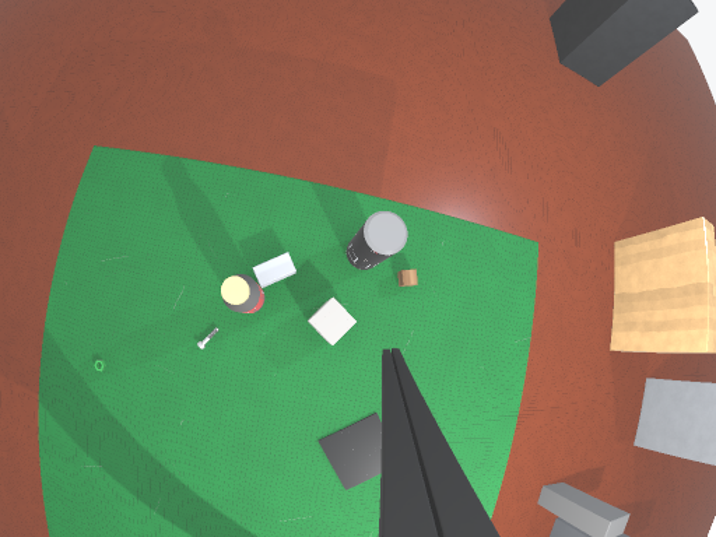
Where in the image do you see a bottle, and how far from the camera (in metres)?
(241, 292), 0.353 metres

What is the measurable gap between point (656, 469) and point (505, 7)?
10.103 feet

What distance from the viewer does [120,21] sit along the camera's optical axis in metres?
1.13

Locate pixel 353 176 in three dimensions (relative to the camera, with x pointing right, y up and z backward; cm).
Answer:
(-1.8, 33.1, -123.1)

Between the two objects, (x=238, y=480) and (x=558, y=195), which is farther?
(x=558, y=195)

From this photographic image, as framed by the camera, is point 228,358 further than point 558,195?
No

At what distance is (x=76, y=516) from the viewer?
36.0 cm

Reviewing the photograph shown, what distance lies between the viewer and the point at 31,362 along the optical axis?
0.89 metres

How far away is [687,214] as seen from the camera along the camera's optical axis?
1721mm

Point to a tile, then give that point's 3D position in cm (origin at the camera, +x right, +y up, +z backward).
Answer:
[355, 450], at (-0.3, -27.7, -48.0)

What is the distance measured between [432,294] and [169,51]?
1503mm

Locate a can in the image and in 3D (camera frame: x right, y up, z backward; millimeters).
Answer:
(376, 239), at (21, 33, -395)

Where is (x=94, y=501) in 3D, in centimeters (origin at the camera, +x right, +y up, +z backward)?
(-44.9, -39.7, -37.7)

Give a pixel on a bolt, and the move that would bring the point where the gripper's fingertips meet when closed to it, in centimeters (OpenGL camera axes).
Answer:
[202,343], offset (-23.5, -7.4, -32.7)

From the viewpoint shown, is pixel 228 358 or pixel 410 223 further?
pixel 410 223

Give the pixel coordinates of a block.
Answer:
[274,270]

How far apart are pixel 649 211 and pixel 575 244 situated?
0.83 meters

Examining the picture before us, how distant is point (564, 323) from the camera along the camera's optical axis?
1329mm

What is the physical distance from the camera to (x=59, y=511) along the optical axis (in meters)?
0.35

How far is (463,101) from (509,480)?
1660 millimetres

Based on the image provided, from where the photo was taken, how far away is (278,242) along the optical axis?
1.663ft

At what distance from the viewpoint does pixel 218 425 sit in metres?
0.45

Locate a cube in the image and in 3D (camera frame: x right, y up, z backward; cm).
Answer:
(332, 320), at (-3.4, -7.0, -46.0)
